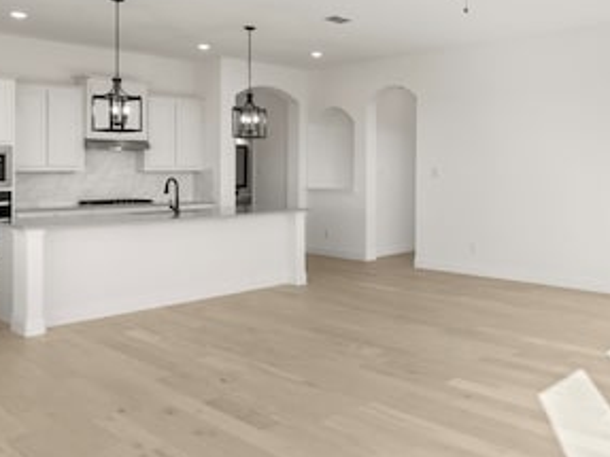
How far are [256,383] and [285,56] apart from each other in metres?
5.42

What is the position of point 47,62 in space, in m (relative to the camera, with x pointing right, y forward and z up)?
(-2.95, 8.12, 2.01)

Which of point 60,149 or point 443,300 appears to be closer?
point 443,300

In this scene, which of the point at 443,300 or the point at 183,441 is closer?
the point at 183,441

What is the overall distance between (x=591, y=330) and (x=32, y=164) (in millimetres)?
6392

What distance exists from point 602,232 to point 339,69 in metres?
4.66

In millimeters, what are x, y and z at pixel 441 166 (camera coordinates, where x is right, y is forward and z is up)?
(1759, 7828, 796)

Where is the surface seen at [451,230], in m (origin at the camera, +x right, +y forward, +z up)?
(1.87, 7.76, -0.03)

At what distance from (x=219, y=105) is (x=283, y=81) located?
3.75ft

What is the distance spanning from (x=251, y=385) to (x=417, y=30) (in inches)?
169

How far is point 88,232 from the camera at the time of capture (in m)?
6.08

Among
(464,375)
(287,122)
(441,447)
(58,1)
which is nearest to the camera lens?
(441,447)

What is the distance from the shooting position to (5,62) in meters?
7.87

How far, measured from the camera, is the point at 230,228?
689cm

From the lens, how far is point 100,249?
6145 mm

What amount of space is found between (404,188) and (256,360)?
5.76 meters

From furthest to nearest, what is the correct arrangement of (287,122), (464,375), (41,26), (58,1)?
(287,122)
(41,26)
(58,1)
(464,375)

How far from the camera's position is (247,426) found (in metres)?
3.47

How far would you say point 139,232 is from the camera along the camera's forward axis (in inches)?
249

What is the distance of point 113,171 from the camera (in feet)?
28.7

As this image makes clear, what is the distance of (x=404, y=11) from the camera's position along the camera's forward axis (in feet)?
19.1

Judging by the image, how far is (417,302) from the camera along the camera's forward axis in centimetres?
615

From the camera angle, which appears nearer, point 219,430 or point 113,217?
point 219,430
